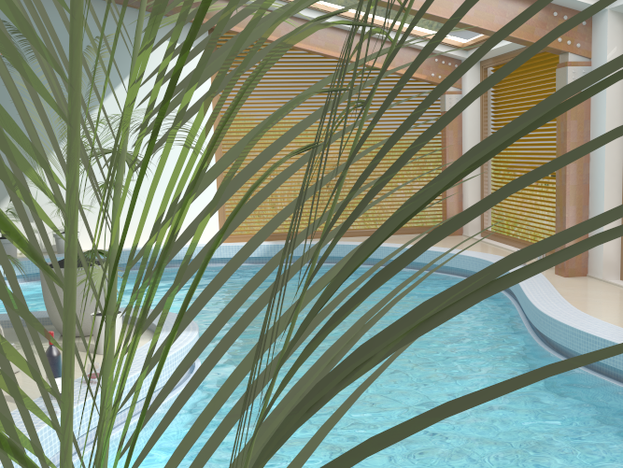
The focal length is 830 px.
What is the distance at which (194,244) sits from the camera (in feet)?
1.31

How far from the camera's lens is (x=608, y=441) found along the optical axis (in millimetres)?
5062

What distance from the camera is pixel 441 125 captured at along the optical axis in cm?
28

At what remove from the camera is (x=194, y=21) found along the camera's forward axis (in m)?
0.36

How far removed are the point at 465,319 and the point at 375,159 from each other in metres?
8.78

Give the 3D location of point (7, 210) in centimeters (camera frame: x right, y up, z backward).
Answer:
(-465, 35, -1313)

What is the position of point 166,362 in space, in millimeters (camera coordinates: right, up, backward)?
(-1102, -986, -6370)

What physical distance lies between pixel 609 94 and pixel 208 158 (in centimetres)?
961

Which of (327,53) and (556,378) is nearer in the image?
(556,378)

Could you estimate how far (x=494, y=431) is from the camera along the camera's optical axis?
17.6ft

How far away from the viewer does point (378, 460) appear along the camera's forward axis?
194 inches

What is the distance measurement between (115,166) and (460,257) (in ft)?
37.8

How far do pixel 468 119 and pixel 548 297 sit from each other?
6613 millimetres

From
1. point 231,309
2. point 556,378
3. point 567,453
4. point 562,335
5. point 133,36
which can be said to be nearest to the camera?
point 231,309

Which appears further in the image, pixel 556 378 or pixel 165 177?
pixel 165 177

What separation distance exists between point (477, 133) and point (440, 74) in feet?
3.98

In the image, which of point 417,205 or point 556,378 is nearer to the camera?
point 417,205

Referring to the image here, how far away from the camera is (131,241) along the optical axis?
1435cm

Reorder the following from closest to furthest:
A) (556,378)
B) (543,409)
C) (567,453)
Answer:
(567,453), (543,409), (556,378)

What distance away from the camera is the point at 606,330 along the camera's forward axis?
6639 mm

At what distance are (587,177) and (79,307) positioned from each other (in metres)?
5.93

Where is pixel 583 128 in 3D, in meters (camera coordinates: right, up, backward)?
(3.20, 1.25, -9.64)

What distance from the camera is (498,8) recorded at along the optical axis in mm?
9374
